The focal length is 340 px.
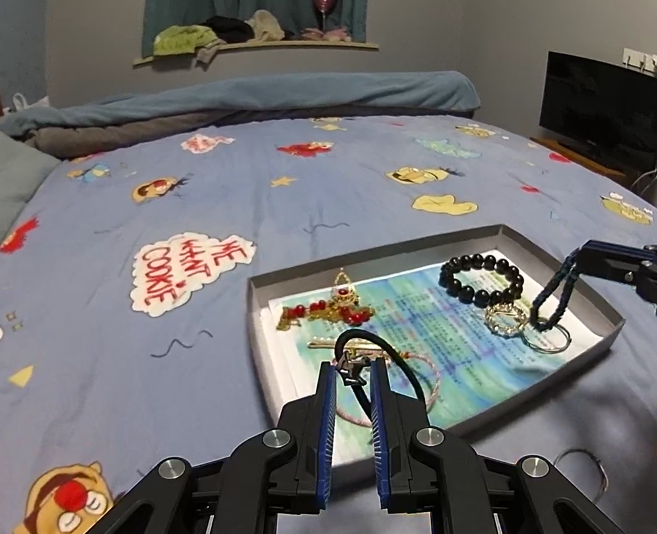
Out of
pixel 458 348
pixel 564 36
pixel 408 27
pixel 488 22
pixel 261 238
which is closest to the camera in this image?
pixel 458 348

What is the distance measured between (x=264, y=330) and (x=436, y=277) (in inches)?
7.04

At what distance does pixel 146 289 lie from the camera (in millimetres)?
332

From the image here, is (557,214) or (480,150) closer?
(557,214)

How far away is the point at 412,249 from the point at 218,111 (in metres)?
0.924

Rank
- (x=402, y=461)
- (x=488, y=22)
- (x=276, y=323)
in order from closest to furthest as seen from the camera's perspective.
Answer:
1. (x=402, y=461)
2. (x=276, y=323)
3. (x=488, y=22)

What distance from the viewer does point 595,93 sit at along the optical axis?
42.51 inches

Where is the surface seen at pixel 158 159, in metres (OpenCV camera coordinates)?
(-0.414, -0.263, 0.733)

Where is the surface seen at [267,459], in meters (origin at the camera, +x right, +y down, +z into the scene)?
(-0.014, 0.041, 0.065)

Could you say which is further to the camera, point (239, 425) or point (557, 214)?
point (557, 214)

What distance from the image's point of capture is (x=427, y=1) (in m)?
1.891

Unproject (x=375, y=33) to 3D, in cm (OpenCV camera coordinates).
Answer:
(29.4, -163.9, 197.9)

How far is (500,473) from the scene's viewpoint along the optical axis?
0.060 metres

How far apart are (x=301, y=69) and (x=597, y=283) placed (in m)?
2.221

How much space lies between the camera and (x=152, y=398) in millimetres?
224

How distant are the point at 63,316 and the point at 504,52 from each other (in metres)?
2.489

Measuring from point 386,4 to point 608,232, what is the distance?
2297mm

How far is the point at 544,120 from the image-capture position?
1442 millimetres

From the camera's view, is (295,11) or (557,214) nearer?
(557,214)

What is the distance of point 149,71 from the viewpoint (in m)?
1.693

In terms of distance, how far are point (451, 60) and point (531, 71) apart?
818 mm

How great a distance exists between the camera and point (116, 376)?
0.238 meters

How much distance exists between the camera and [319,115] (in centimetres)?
108.9
